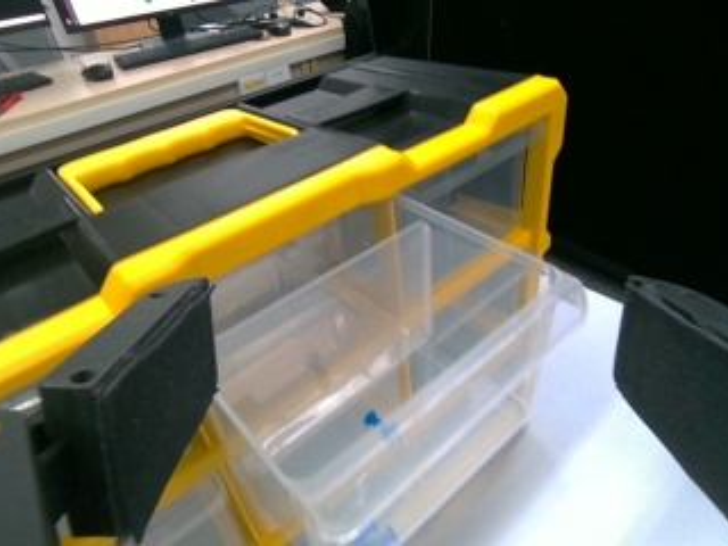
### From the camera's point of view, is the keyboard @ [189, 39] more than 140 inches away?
no

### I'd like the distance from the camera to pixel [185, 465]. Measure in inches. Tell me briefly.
Approximately 8.5 inches.

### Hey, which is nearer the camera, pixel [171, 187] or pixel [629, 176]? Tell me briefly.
It's pixel [171, 187].

